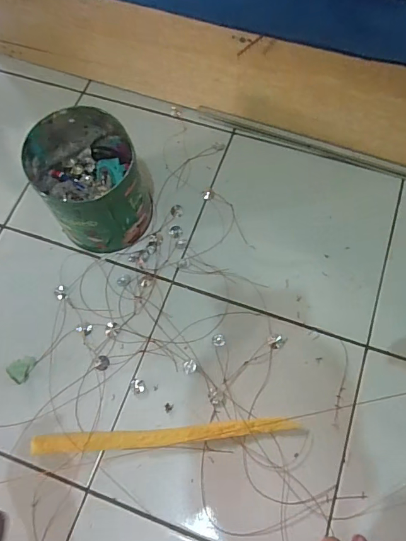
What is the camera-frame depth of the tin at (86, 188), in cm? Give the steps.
Edges: (49, 113), (135, 243)
True size parallel to the image plane ~ 23.0 cm
Size in pixels = sqrt((135 - 49)**2 + (243 - 113)**2) = 156 px
Focal length ~ 400 px
Depth = focal length * true size / size in pixels = 400 * 23.0 / 156 = 59.0 cm
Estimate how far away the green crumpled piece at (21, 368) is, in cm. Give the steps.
Edges: (11, 379), (34, 357)
True size parallel to the image plane ~ 4.4 cm
Size in pixels = sqrt((34 - 11)**2 + (379 - 357)**2) = 32 px
Depth = focal length * true size / size in pixels = 400 * 4.4 / 32 = 55.0 cm
